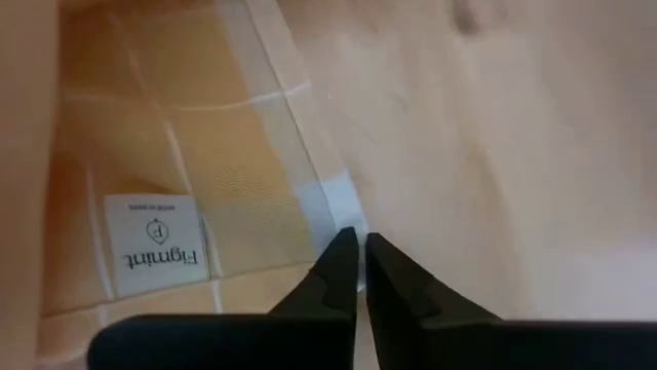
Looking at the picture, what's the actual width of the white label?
2.7 cm
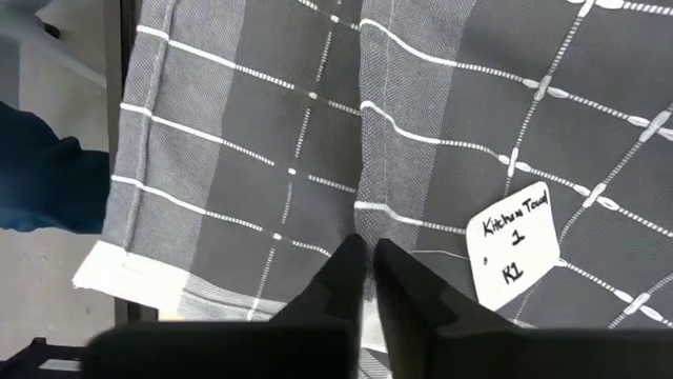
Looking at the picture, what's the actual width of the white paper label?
4.1 cm
